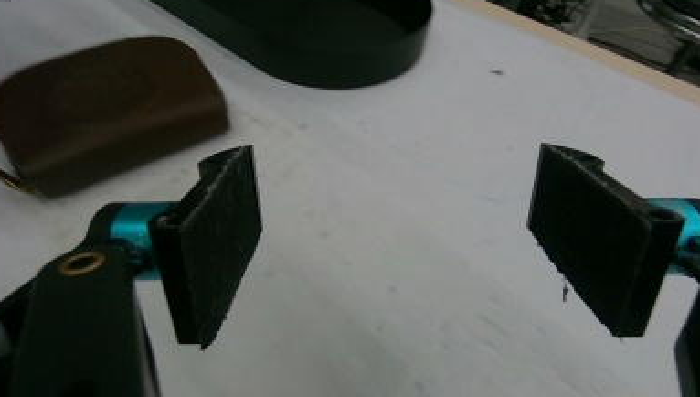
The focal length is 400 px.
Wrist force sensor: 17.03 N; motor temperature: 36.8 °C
I'm trying to tell which is farther from the camera, the spot at [318, 238] or the tray near [370, 55]. The tray near [370, 55]
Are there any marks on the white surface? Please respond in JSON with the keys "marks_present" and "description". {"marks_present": true, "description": "faint smudges and small dark specks"}
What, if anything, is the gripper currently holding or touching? The gripper is not holding anything between its jaws.
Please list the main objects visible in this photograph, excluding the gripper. Brown case, dark tray-like object, white work surface
what depth is the pouch near [105, 110] at
Measure in inches. Approximately 8.4 in
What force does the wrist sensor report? 17.03 N
